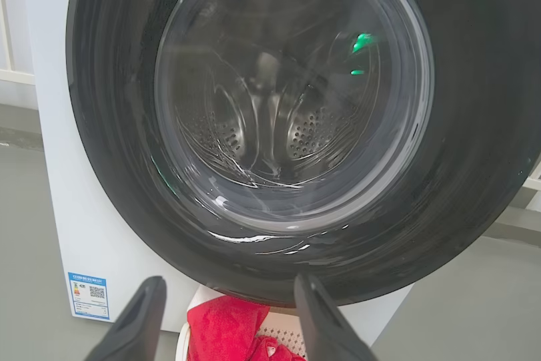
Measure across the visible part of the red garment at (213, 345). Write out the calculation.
Real size ≈ 9.9 cm
Edges: (189, 339), (250, 354)
Size in pixels = √((250 - 189)² + (354 - 339)²) = 63 px
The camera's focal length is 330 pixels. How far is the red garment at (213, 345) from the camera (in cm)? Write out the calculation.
Depth = focal length × real size / size in pixels = 330 × 9.9 / 63 = 51.9 cm
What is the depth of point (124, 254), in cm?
54.0
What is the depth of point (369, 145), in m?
0.422
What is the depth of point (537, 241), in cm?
123.5
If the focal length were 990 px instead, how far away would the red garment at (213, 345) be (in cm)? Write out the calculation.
Depth = focal length × real size / size in pixels = 990 × 9.9 / 63 = 155.6 cm
